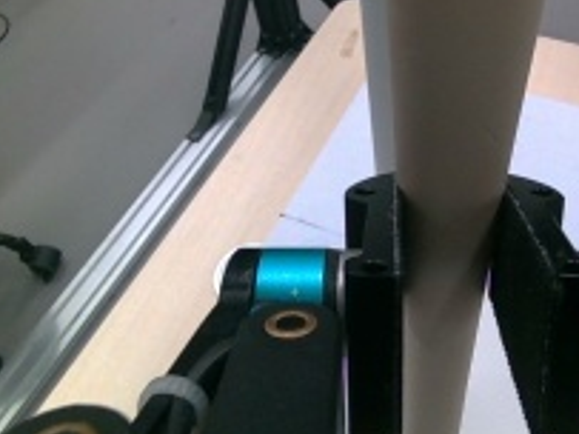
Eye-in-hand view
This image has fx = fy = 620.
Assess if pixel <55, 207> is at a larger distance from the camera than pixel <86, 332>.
Yes
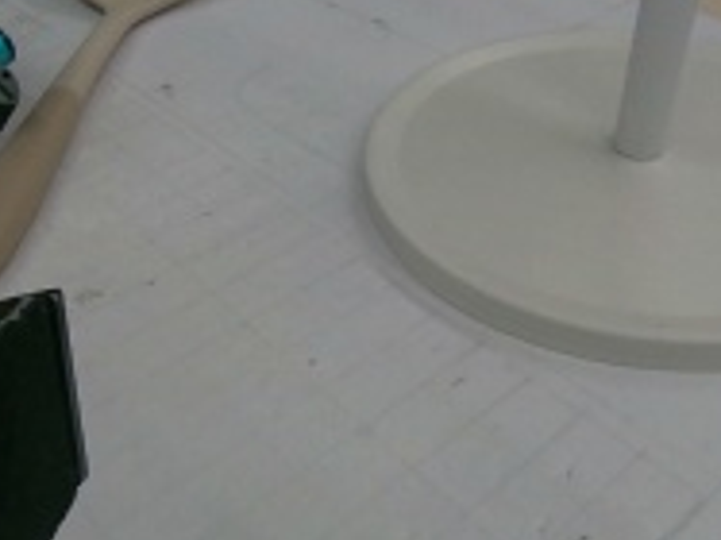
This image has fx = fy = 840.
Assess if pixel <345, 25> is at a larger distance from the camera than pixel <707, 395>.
Yes
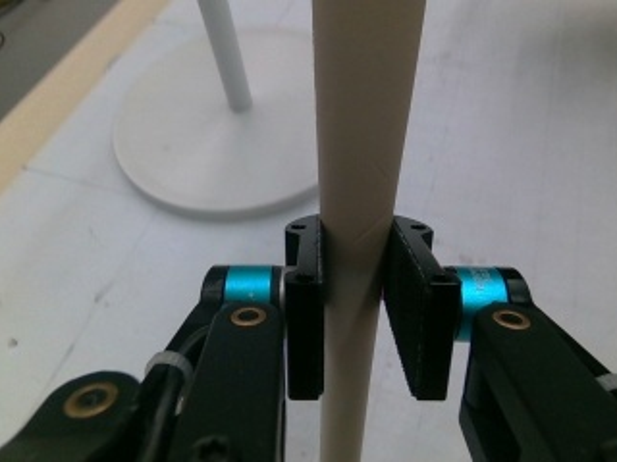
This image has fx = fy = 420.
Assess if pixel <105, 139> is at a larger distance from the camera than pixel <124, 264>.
Yes
